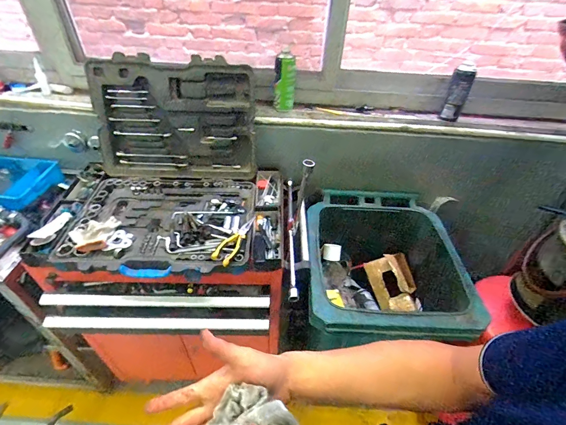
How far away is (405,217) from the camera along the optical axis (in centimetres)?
110.9

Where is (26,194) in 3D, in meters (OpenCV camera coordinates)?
(-0.859, -0.059, 1.036)

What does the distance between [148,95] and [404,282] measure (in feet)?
3.395

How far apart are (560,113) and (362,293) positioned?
0.988 m

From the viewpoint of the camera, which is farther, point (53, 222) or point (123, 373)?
point (123, 373)

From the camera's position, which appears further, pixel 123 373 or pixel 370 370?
pixel 123 373

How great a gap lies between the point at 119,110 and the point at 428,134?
1010 millimetres

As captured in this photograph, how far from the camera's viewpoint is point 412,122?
105.3 centimetres

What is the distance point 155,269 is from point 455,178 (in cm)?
114.3

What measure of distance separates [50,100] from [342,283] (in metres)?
1.196

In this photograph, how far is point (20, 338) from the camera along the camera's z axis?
44.77 inches

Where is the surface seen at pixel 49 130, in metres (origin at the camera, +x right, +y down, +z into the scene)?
(-0.790, -0.277, 1.047)

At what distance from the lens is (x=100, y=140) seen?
1.023 m

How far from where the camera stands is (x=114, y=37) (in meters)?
1.820

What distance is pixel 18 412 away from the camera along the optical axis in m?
1.397

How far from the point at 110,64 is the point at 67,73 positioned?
0.864 feet

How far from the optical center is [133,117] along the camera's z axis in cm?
96.4

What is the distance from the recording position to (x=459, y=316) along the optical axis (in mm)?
822

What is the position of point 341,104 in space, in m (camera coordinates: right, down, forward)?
(0.208, -0.379, 1.091)

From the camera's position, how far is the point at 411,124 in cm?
105.3

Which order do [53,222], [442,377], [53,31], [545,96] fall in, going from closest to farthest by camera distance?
1. [442,377]
2. [53,222]
3. [53,31]
4. [545,96]

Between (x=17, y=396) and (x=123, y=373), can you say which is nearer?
(x=123, y=373)

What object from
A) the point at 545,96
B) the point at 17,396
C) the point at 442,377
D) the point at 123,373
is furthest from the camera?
the point at 17,396
